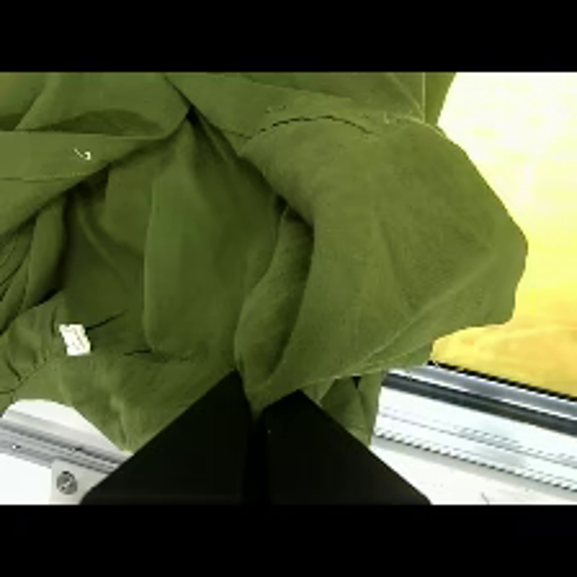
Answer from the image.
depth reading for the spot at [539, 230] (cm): 37.0
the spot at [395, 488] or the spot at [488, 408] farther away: spot at [488, 408]
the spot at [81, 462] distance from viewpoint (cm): 52.2
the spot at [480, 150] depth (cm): 36.5
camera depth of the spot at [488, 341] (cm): 40.2
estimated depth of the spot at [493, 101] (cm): 35.6
